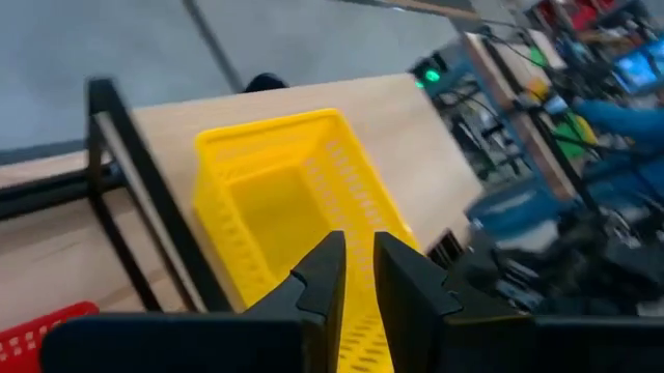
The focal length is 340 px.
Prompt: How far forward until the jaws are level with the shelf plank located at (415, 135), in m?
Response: 0.343 m.

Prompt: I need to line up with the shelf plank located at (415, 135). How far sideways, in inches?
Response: Right by 3.7 in.

